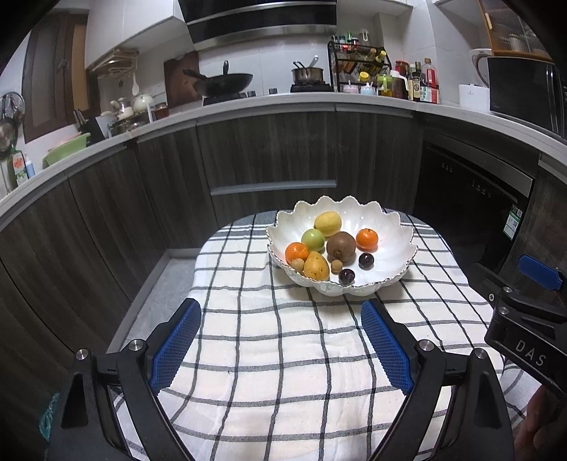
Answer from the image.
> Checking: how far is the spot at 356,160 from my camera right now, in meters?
Roughly 0.859 m.
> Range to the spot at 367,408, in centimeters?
Roughly 18.9 cm.
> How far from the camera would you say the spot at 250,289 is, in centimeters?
Roughly 37.9 cm.
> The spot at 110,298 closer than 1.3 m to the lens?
Yes.
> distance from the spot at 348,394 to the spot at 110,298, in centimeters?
Roughly 95.9 cm.
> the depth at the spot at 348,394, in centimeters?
Roughly 21.0 cm.
